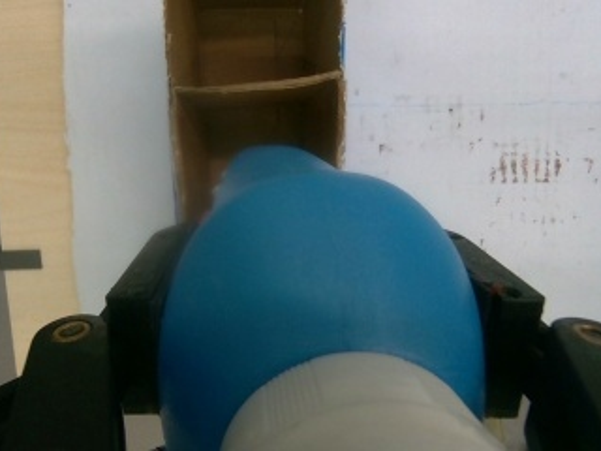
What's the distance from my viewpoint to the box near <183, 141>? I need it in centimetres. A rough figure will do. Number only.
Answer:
24
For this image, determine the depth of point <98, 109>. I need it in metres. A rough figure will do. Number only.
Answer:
0.39
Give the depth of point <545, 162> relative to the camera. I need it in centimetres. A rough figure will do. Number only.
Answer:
47
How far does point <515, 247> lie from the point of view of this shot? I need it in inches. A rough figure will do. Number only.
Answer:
19
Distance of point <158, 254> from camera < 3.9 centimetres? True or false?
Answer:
false
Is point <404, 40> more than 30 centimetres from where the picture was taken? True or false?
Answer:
true
